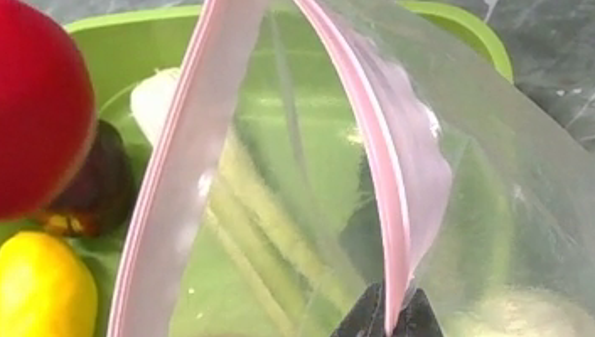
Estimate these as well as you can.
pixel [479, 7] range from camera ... 50.0 cm
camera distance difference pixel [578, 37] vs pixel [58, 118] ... 21.2 cm
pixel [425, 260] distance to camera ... 12.4 cm
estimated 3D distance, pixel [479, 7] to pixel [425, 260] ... 41.0 cm
